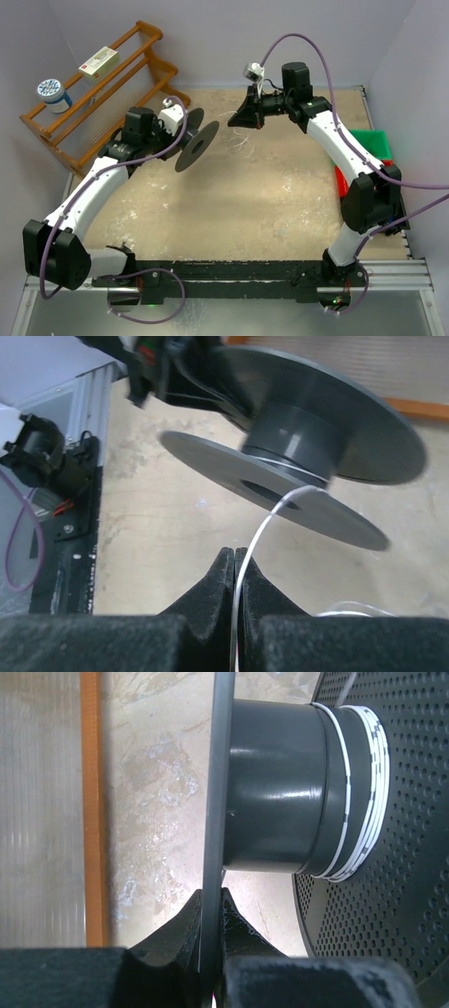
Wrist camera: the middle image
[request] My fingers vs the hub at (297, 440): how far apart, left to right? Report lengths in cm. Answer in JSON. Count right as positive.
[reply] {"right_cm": 4.4}
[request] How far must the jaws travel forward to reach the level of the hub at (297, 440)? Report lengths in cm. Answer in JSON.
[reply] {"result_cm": 11.6}
